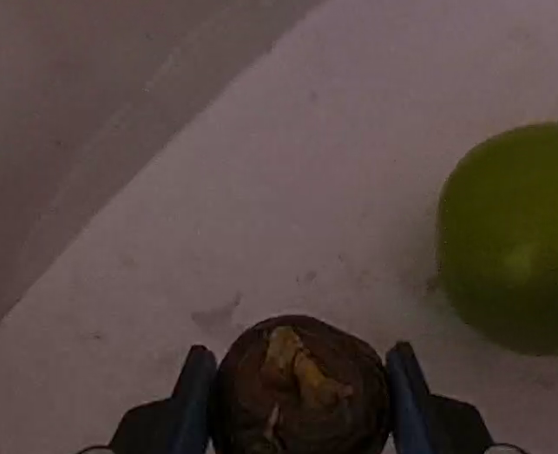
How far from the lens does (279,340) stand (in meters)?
0.100

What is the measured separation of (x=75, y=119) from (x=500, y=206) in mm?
107

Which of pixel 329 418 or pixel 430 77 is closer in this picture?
pixel 329 418

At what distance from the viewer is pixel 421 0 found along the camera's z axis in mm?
174

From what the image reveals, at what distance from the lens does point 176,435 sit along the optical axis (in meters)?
0.082

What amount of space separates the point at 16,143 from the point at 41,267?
59 millimetres

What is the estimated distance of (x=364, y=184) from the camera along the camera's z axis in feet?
0.542

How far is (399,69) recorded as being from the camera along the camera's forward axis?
0.171m

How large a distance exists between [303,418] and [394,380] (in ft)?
0.074

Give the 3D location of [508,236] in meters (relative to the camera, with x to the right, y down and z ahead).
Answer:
(0.051, 0.002, 0.110)

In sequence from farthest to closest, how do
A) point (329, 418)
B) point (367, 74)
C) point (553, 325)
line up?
point (367, 74) → point (553, 325) → point (329, 418)

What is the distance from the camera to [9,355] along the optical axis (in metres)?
0.166

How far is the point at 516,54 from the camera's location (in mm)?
168

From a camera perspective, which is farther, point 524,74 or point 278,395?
point 524,74

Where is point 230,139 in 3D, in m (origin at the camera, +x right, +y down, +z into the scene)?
(-0.016, -0.028, 0.172)

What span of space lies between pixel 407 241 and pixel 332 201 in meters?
0.026

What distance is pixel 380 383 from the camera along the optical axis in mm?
102

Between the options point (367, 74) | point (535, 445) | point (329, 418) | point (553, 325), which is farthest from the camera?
point (367, 74)

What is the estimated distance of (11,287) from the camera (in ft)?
0.525

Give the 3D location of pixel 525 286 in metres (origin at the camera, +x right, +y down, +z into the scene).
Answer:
(0.055, 0.013, 0.110)

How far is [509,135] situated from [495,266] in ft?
0.113

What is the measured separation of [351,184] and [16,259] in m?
0.108
